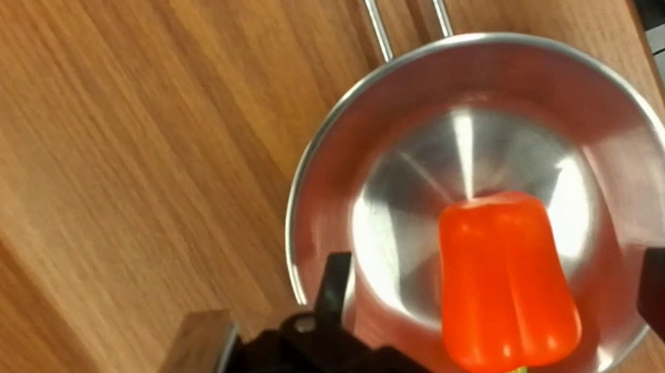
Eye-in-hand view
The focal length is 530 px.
The span of the red-orange pepper near 511,319 from edge to edge is 4.1 centimetres.
The range from the camera to the red-orange pepper near 511,319 is 17.1 centimetres.
